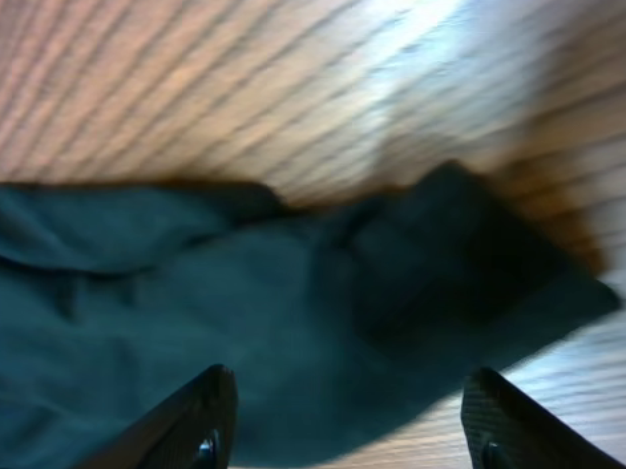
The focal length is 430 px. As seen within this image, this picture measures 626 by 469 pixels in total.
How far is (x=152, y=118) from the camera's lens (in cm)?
15.7

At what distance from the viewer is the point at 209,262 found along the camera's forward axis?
163 mm

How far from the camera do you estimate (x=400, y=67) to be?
0.376 ft

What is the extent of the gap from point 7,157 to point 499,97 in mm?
204

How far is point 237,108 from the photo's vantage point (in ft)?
0.463

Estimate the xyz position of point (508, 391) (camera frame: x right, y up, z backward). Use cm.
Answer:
(3.5, -2.8, -7.5)

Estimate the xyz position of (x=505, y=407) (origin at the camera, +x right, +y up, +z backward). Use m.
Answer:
(0.032, -0.029, -0.070)

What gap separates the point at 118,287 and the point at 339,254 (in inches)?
4.10

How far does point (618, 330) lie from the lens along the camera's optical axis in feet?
0.400

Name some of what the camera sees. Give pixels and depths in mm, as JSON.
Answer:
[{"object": "cloth", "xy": [193, 299], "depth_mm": 174}]

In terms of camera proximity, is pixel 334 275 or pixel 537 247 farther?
pixel 334 275

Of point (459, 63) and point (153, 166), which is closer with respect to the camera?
point (459, 63)

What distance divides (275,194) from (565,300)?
0.319 ft

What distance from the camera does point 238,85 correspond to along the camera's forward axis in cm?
13.7

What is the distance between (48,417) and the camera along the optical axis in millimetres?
278

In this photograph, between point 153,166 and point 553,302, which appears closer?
point 553,302

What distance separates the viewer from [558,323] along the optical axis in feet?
0.404
